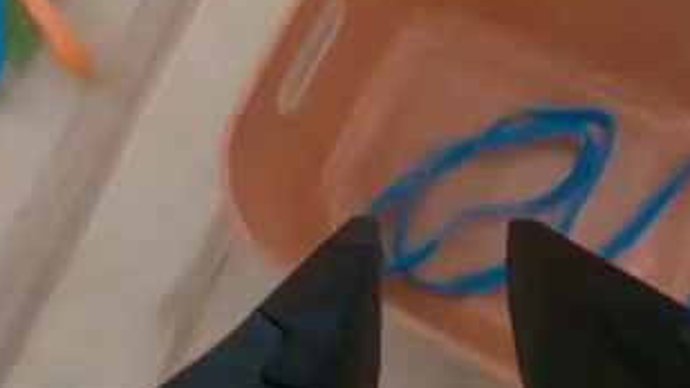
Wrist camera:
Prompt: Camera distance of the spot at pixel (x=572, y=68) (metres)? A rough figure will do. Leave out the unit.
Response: 0.21

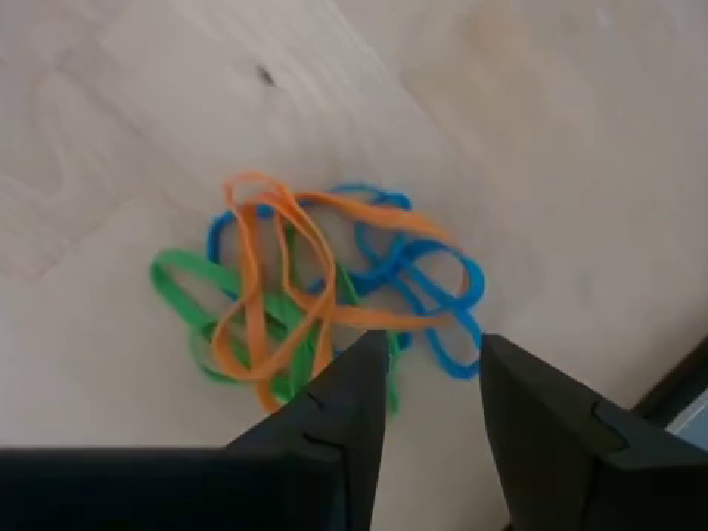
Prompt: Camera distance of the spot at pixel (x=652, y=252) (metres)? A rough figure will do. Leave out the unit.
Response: 0.18

